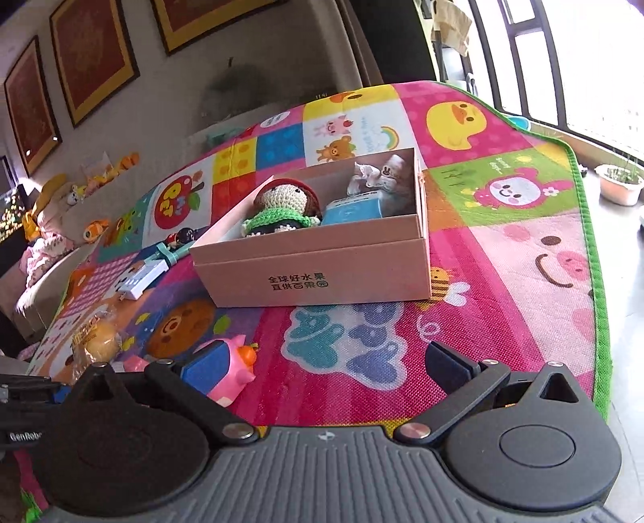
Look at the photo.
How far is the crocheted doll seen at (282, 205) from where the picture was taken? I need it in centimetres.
Approx. 29.9 centimetres

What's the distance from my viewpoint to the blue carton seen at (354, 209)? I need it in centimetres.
Approx. 27.2 centimetres

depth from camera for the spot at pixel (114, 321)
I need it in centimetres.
Approx. 32.8 centimetres

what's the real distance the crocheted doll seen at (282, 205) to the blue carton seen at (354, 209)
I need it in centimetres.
Approx. 7.7 centimetres

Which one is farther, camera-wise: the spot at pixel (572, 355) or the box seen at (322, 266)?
The box seen at (322, 266)

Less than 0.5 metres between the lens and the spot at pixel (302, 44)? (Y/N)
N

